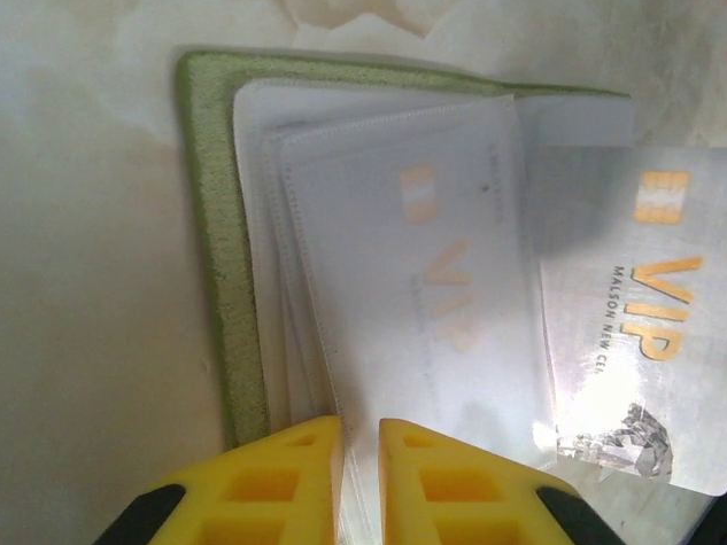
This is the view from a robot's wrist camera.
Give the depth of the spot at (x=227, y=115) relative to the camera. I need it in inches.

3.1 inches

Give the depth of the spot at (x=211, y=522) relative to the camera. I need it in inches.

2.2 inches

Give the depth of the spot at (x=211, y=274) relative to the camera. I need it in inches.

3.2 inches

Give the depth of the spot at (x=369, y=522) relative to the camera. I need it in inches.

4.1 inches

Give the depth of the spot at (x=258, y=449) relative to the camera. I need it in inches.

2.9 inches

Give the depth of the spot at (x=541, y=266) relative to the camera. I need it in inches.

4.7 inches

